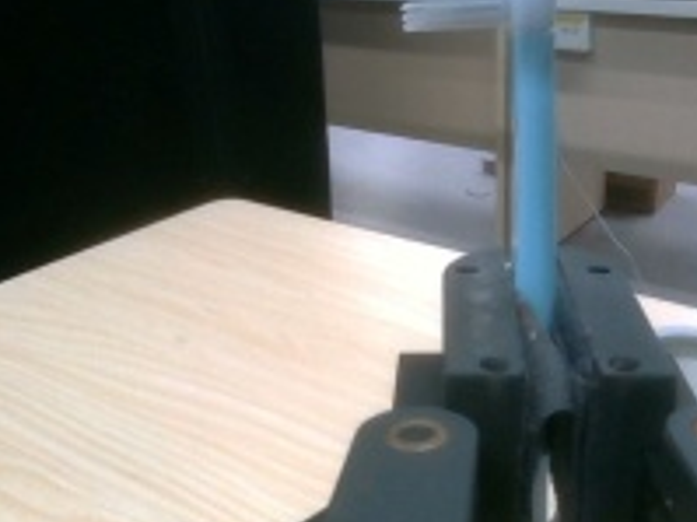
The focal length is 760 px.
Operator: Given the toothbrush at (530, 103) and point (600, 159), return the one farther from the camera.
Robot: Point (600, 159)
Operator: Going by depth from the camera, is point (534, 120) the nearer one relative to point (267, 310)? Yes or no?
Robot: Yes
Operator: I want to know how far point (600, 159) is from the toothbrush at (530, 103).
Robot: About 166 cm
Operator: Now determine: point (677, 201) or point (320, 113), which is farther from the camera?
Robot: Point (677, 201)
